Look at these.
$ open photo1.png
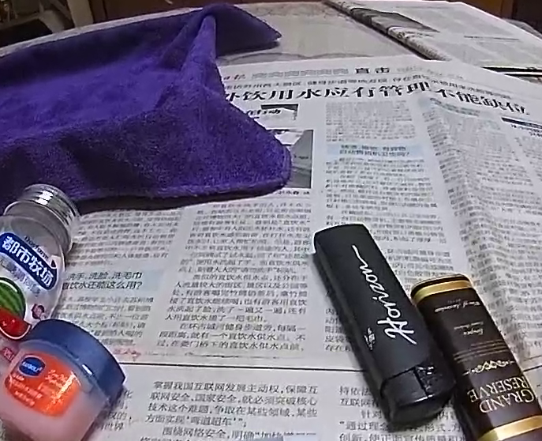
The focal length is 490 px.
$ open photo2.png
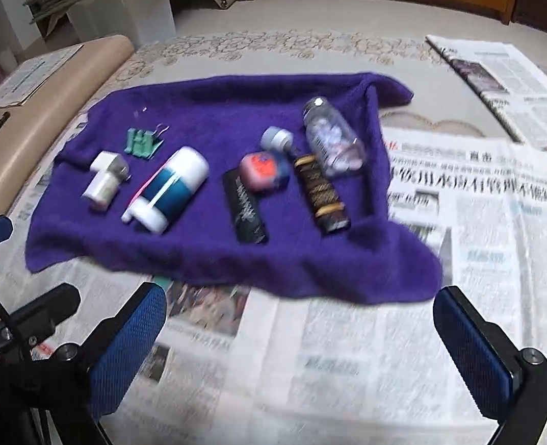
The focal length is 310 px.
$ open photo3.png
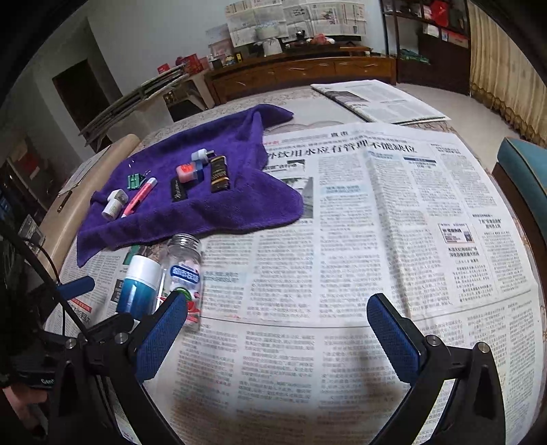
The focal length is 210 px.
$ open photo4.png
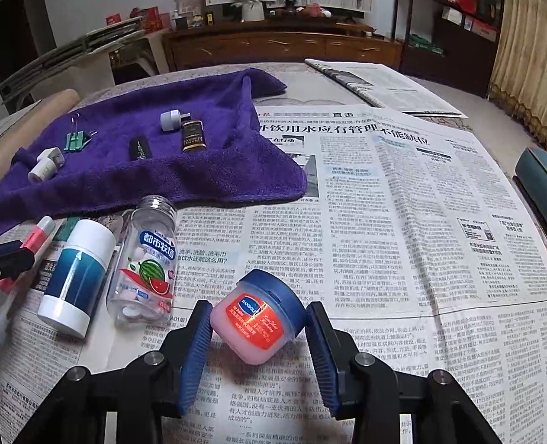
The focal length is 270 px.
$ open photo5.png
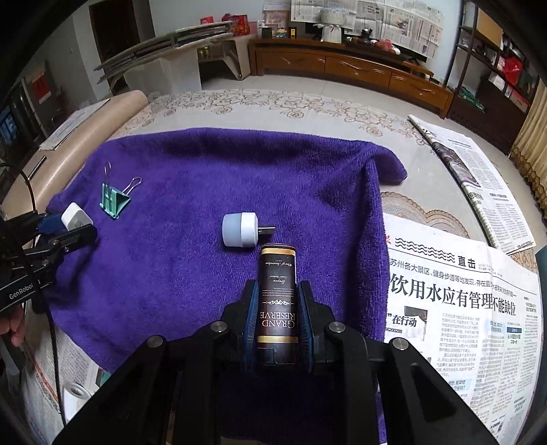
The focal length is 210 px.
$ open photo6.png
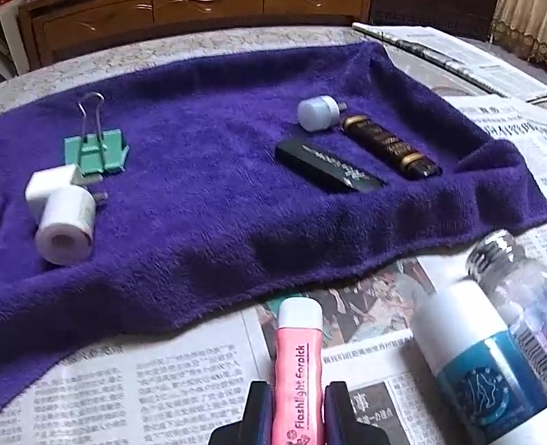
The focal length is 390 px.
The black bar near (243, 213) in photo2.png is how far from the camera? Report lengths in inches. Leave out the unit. 9.7
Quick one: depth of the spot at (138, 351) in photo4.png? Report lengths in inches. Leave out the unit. 5.0
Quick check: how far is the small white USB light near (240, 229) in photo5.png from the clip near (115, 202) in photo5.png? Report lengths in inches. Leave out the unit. 5.6
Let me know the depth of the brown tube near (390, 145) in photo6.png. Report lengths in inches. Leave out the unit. 9.9
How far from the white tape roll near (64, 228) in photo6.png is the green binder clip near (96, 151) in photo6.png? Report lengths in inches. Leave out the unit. 3.3
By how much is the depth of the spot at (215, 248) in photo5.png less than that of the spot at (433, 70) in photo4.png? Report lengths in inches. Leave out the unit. 62.6
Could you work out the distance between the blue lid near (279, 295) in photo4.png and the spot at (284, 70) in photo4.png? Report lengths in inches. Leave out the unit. 18.5
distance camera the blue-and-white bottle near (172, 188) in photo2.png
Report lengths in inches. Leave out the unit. 9.8
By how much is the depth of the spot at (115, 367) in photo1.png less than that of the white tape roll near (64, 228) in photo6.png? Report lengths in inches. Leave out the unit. 1.4
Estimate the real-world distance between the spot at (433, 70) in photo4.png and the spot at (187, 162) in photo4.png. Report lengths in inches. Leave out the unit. 98.1
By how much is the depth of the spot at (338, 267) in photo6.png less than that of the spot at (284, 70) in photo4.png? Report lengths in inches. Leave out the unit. 10.7
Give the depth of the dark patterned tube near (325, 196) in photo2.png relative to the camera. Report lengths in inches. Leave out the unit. 9.7
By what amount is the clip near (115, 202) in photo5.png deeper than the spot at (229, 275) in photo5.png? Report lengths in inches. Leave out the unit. 0.9
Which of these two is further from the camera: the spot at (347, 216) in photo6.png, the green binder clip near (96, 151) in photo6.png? green binder clip near (96, 151) in photo6.png
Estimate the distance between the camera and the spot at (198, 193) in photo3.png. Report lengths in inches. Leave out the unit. 9.9
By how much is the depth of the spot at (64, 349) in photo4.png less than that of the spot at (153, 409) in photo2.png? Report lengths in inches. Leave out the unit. 2.5
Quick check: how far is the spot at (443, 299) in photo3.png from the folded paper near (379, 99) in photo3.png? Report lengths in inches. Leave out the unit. 15.5
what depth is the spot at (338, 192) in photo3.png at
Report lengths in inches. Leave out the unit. 8.1
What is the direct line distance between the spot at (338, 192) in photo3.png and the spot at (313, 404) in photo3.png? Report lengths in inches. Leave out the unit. 7.4
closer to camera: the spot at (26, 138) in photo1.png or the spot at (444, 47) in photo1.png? spot at (26, 138) in photo1.png
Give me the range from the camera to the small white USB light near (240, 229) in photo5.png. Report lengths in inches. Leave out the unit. 5.2
